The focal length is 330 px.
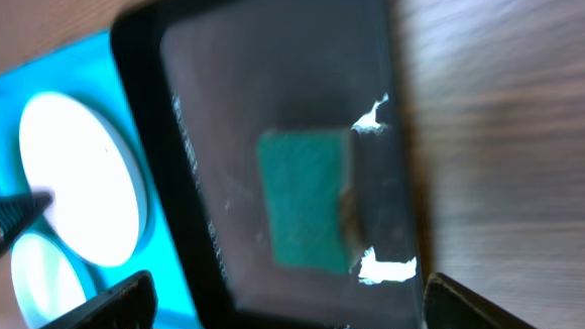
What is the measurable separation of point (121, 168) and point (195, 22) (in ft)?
0.539

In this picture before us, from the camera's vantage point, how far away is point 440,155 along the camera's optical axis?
19.0 centimetres

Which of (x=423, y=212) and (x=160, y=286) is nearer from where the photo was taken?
(x=423, y=212)

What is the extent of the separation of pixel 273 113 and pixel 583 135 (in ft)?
0.556

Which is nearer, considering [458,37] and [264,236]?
[458,37]

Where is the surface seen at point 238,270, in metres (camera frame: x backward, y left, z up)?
(-0.290, 0.048, -0.095)

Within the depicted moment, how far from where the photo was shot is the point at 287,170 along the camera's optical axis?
0.235 meters

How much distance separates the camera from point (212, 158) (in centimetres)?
26.4

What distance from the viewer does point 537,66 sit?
0.518 ft

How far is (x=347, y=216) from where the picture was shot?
0.740ft

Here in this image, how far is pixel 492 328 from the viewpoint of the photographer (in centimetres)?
6.4

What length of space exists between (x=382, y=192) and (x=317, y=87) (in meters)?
0.079

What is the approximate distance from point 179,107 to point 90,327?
22.0cm

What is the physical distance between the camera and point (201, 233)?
28.1 cm

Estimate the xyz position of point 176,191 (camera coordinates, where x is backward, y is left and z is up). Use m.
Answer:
(-0.261, 0.094, -0.022)

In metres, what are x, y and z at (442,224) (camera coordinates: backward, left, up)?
(-0.201, -0.092, -0.037)

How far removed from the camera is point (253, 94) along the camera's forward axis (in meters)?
0.230

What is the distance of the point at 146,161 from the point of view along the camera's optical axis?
24.3 centimetres

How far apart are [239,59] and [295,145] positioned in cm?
7.1

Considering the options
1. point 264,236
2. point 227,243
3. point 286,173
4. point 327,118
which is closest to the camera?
point 327,118

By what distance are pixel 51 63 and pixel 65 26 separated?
0.038m

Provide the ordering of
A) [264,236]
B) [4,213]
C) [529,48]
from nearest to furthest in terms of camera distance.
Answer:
[529,48] → [264,236] → [4,213]
